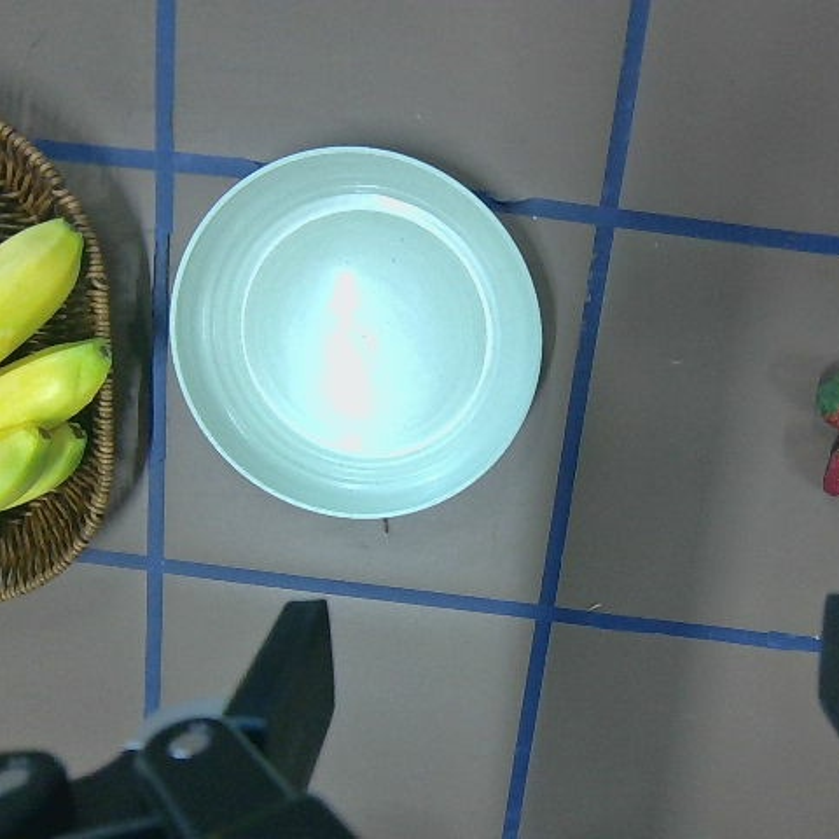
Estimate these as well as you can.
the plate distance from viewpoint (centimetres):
44.7
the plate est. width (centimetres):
19.5
